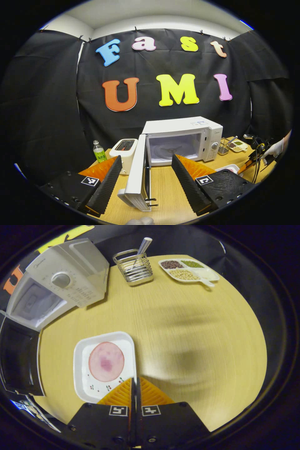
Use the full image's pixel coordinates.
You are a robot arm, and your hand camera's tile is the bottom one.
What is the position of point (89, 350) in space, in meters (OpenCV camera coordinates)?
(-0.122, 0.030, 0.179)

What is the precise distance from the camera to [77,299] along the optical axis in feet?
0.60

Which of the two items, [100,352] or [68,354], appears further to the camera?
[68,354]

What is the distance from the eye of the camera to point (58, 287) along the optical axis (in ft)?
0.40

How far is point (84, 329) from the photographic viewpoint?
0.726 feet

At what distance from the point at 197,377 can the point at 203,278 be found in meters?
0.27

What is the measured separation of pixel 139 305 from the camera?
0.697 feet

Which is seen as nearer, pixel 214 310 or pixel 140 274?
pixel 214 310

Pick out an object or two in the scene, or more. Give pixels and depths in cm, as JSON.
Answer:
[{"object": "pink ham slice", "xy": [106, 361], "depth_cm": 16.4}, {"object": "wooden worktop", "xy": [181, 327], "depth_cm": 18.0}]

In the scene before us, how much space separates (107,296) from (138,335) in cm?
16.5

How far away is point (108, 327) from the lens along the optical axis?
0.21m

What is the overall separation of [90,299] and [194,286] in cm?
26.4

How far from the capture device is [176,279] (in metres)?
0.21

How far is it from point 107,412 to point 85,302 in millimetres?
268

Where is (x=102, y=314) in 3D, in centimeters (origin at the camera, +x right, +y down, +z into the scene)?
(-11.4, -6.5, 22.3)

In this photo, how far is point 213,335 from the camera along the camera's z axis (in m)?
0.16

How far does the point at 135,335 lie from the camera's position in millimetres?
190
